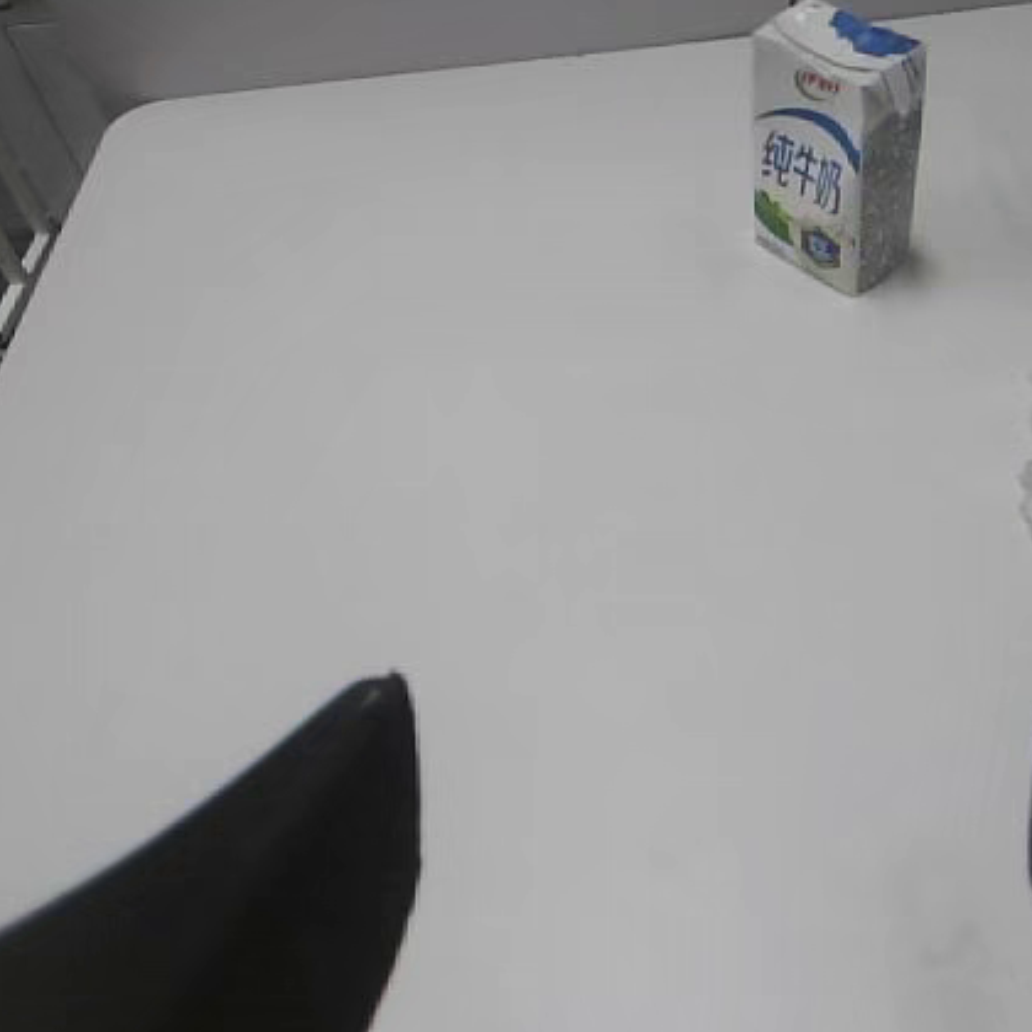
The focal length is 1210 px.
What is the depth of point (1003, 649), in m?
0.389
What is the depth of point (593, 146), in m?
0.618
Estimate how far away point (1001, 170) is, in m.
0.575
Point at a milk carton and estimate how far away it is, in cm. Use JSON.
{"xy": [839, 79], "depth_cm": 45.2}
